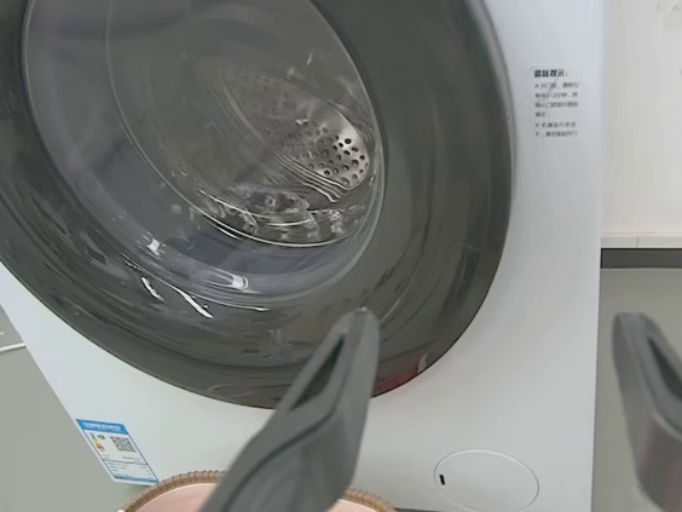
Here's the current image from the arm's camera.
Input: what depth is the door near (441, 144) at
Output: Approximately 38.6 cm.
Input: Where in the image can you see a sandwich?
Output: Not in view.
